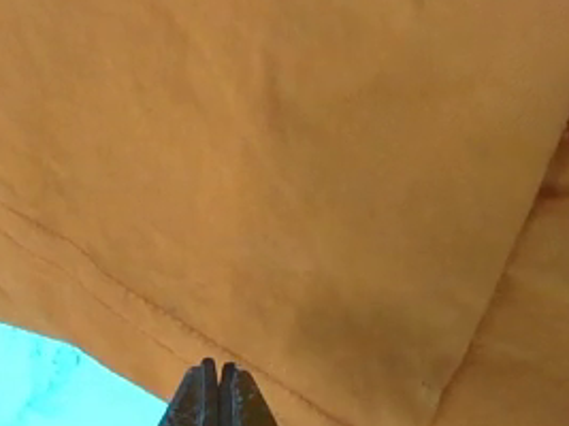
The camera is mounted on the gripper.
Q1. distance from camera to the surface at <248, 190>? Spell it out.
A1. sixteen centimetres

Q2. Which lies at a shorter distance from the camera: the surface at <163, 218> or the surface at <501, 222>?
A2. the surface at <501, 222>

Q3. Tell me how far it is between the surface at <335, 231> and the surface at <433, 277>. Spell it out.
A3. two centimetres

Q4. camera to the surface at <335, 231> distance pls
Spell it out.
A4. sixteen centimetres

